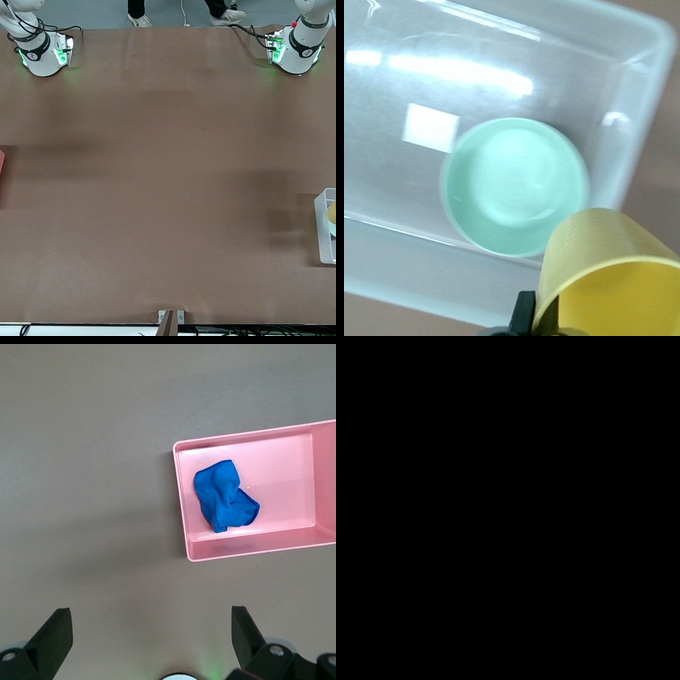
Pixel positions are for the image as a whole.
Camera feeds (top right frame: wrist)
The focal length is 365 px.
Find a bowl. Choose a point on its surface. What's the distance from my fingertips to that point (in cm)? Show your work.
Where the fingertips would meet: at (537, 327), depth ≈ 16.4 cm
Bowl: at (511, 185), depth ≈ 33.9 cm
Forward = object depth − fingertip depth = 33.9 − 16.4 = 17.5 cm
Right of the fingertips ≈ -3.5 cm
Down from the fingertips ≈ -6.6 cm
Straight-line distance = √(forward² + right² + down²) = √(17.5² + (-3.5)² + (-6.6)²) = 19.0 cm
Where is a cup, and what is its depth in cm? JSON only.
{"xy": [637, 299], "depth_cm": 20.8}
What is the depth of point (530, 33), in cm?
31.2
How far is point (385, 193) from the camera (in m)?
0.338
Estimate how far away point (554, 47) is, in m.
0.316
